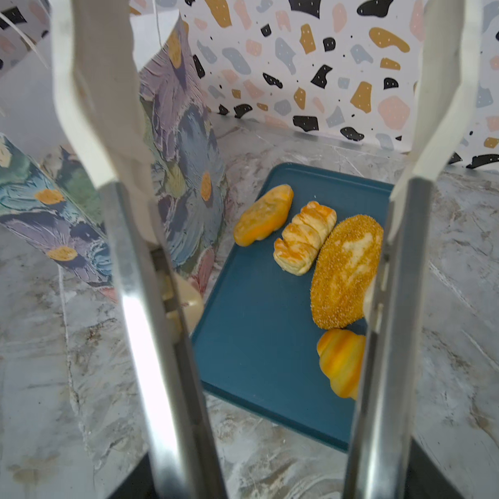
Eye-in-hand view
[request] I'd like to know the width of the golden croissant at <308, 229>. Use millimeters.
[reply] About 57 mm.
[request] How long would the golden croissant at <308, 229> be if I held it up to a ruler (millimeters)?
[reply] About 109 mm.
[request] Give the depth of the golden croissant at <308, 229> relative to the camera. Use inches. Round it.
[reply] About 16 in.
